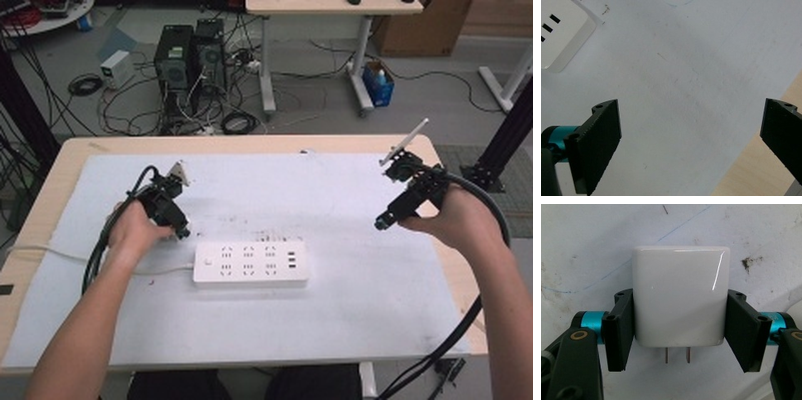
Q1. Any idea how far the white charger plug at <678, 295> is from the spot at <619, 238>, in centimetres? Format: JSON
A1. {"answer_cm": 5.0}

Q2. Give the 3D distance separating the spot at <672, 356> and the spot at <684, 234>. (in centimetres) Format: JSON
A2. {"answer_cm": 7.7}

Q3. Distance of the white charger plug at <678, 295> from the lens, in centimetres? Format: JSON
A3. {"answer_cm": 8.4}

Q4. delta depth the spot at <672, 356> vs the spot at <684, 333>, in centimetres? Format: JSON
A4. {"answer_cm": 3.2}

